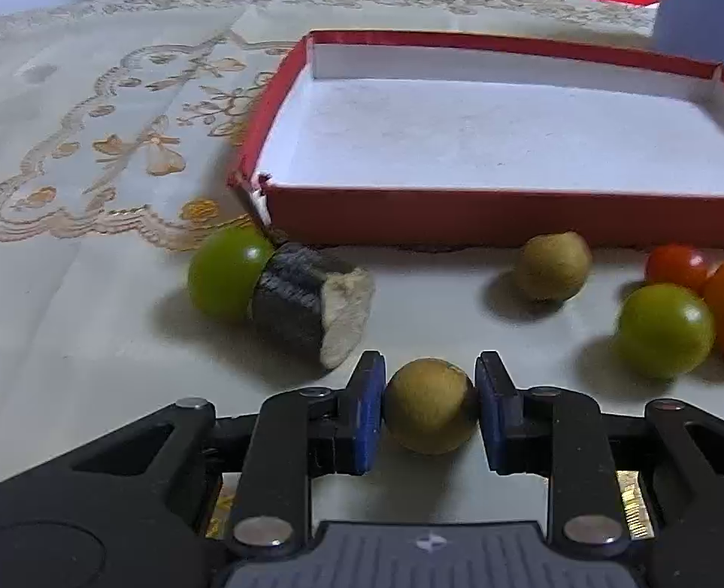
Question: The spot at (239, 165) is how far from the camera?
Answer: about 21.8 centimeters

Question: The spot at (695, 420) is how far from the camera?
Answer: about 8.4 centimeters

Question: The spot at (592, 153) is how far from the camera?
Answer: about 29.5 centimeters

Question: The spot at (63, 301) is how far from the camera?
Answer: about 20.7 centimeters

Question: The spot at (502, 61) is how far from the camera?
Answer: about 35.6 centimeters

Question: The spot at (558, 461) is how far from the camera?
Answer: about 7.9 centimeters

